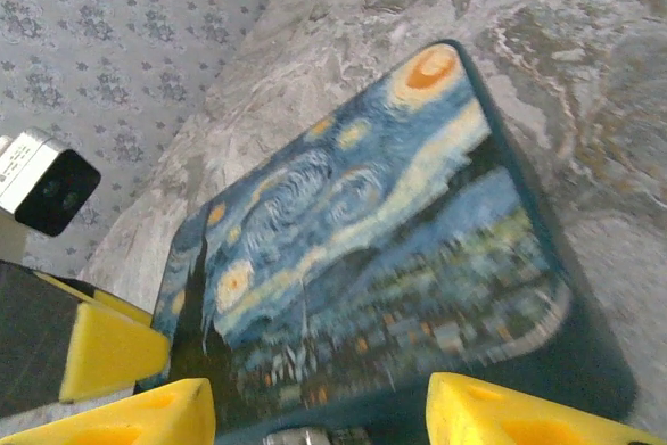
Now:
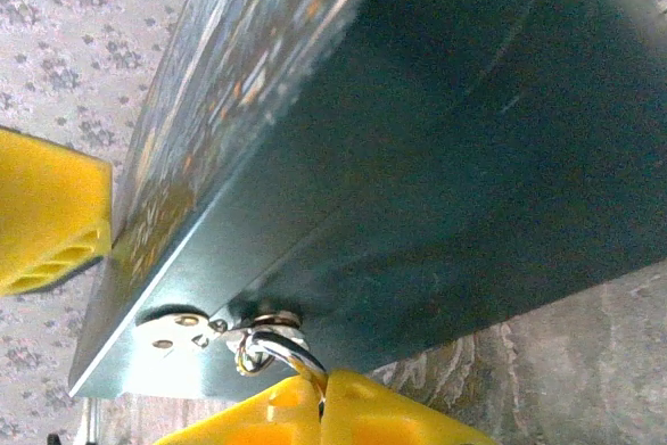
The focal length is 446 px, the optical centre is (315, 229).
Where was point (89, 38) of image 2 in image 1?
[84, 65]
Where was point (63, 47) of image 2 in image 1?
[55, 66]
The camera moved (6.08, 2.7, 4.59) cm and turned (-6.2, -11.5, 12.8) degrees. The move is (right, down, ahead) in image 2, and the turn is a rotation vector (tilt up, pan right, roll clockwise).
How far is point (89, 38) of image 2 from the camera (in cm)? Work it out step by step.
Same point in image 1: (84, 65)
Lens distortion: small
Without the rotation = (84, 65) rotated by (6.2, 11.5, -12.8) degrees = (148, 69)
Parallax in x = 148 - 89 = 59 px
Pixels from centre = 148 - 315 = -167 px
Depth = (focal length * move right - pixels from centre * move ahead) / parallax = (446 * 6.08 - (-167) * 4.59) / 59 = (2711.68 - (-766.53)) / 59 = 3478.21 / 59 = 59.0 cm
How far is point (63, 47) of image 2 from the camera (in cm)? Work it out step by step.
Same point in image 1: (55, 66)
Lens distortion: small
Without the rotation = (55, 66) rotated by (6.2, 11.5, -12.8) degrees = (124, 78)
Parallax in x = 124 - 63 = 61 px
Pixels from centre = 124 - 315 = -191 px
Depth = (focal length * move right - pixels from centre * move ahead) / parallax = (446 * 6.08 - (-191) * 4.59) / 61 = (2711.68 - (-876.69)) / 61 = 3588.37 / 61 = 58.8 cm
